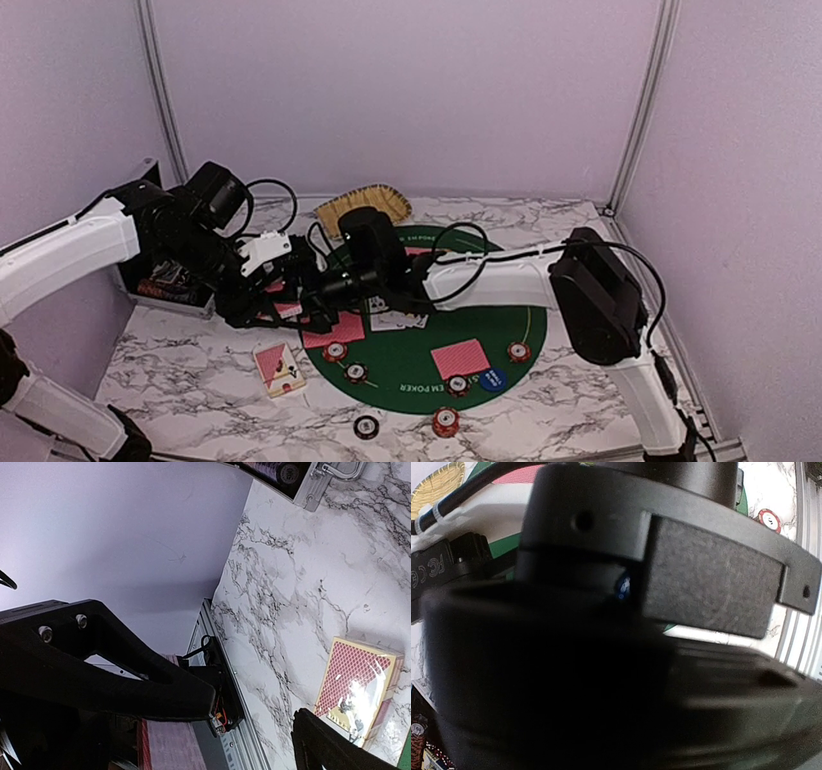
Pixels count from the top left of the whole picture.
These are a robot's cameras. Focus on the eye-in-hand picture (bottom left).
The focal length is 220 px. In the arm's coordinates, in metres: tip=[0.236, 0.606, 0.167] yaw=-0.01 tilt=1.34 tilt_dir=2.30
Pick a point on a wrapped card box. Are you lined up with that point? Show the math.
Wrapped card box: at (356, 693)
Where the gripper would land if it went straight down: (359, 697)
Gap right in the image ~ -0.002 m
Gap up in the image ~ 0.003 m
Image right, in the arm's axes = (cos(yaw), sin(yaw)) = (cos(-0.01), sin(-0.01)) = (1.000, -0.010)
Image up, in the arm's axes = (-sin(yaw), cos(yaw)) = (0.010, 1.000)
Move = gap right * image right + gap up * image up = -0.002 * (1.000, -0.010) + 0.003 * (0.010, 1.000) = (-0.002, 0.003) m
New position = tip + move = (0.236, 0.606) + (-0.002, 0.003) = (0.234, 0.609) m
Distance to move = sqrt((-0.002)**2 + 0.003**2) = 0.004 m
Lined up (within 0.02 m)? 0.004 < 0.02, so yes
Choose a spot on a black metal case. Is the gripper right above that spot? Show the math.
Black metal case: at (302, 475)
Where the gripper would land if it went straight down: (359, 697)
Gap right in the image ~ 0.018 m (as if seen from straight overhead; perspective puts the point's pixel left of the landing spot)
Gap up in the image ~ 0.220 m
Image right, in the arm's axes = (cos(yaw), sin(yaw)) = (cos(-0.01), sin(-0.01)) = (1.000, -0.010)
Image up, in the arm's axes = (-sin(yaw), cos(yaw)) = (0.010, 1.000)
Move = gap right * image right + gap up * image up = 0.018 * (1.000, -0.010) + 0.220 * (0.010, 1.000) = (0.020, 0.220) m
New position = tip + move = (0.236, 0.606) + (0.020, 0.220) = (0.256, 0.826) m
Distance to move = sqrt(0.020**2 + 0.220**2) = 0.221 m
Lined up (within 0.02 m)? 0.221 >= 0.02, so no
